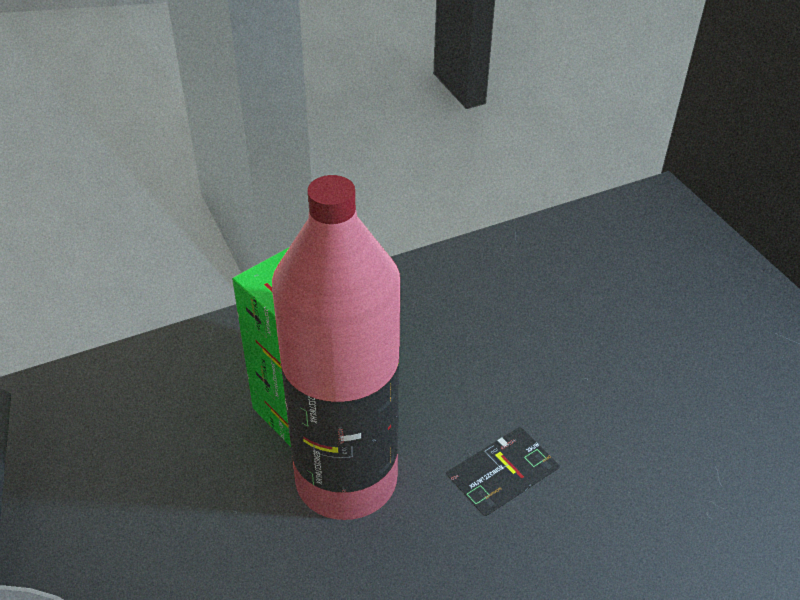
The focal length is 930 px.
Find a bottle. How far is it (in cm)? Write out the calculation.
Position in the image: (339, 356)
Edges: (279, 347), (398, 347)
Span in the image = 398 - 279 = 119 px
Physical span ~ 8.4 cm
Distance = focal length * physical span / span in the image = 930 * 8.4 / 119 = 65.6 cm
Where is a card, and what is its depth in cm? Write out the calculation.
Position in the image: (502, 471)
Edges: (487, 446), (519, 494)
Span in the image = sqrt((519 - 487)**2 + (494 - 446)**2) = 58 px
Physical span ~ 5.3 cm
Distance = focal length * physical span / span in the image = 930 * 5.3 / 58 = 85.0 cm
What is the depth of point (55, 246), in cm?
241.8
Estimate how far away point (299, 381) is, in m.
0.66
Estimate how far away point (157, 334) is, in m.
0.92
